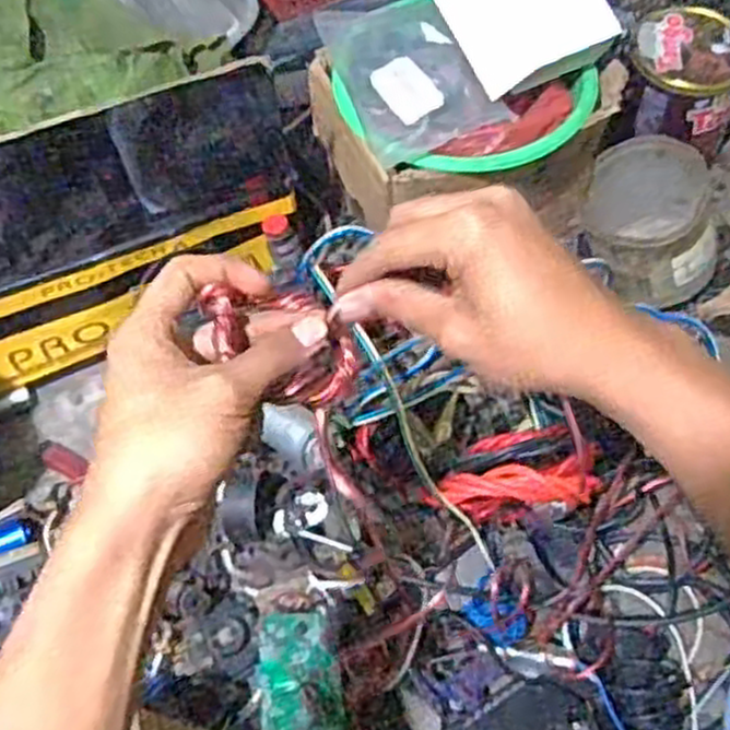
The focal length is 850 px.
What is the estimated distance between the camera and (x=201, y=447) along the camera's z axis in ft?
1.20

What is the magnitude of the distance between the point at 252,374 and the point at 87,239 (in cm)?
52.2

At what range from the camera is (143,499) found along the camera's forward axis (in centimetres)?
35.7

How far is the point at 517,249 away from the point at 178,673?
0.59 m

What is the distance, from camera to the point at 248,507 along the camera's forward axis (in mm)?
792

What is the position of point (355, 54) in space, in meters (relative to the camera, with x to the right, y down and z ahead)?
(-0.009, -0.324, 0.878)

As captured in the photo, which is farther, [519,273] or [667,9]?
[667,9]

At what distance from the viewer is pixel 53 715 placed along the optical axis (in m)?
0.32

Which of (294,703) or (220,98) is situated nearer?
(294,703)

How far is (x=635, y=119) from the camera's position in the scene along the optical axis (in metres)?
0.95

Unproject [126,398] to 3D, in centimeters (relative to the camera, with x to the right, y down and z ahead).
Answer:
(-10.0, 1.3, 37.3)

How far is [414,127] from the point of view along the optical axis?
82.0cm

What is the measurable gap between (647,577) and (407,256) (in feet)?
1.72

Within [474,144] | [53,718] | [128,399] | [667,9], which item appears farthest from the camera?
[667,9]

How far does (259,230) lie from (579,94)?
0.36 meters

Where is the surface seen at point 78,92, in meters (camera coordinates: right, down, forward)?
(-0.262, -0.252, 0.805)

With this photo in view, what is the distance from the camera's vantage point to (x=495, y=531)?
0.74 meters

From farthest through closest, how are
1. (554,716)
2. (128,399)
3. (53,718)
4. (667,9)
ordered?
(667,9), (554,716), (128,399), (53,718)

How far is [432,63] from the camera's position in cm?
85.9

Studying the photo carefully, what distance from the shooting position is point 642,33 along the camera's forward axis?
3.131 ft

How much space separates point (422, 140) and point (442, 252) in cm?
49.1

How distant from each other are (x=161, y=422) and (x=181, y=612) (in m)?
0.49
